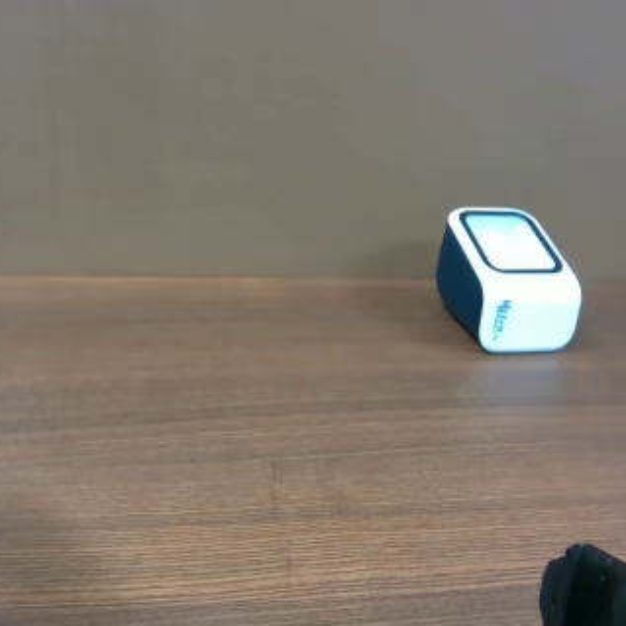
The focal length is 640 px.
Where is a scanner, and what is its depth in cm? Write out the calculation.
Position in the image: (511, 279)
Edges: (436, 280), (577, 280)
Apparent size = 577 - 436 = 141 px
Real size ≈ 11.9 cm
Depth = focal length · real size / apparent size = 640 · 11.9 / 141 = 54.0 cm
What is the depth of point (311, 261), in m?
0.63
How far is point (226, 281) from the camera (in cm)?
62.1
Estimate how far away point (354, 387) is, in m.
0.47
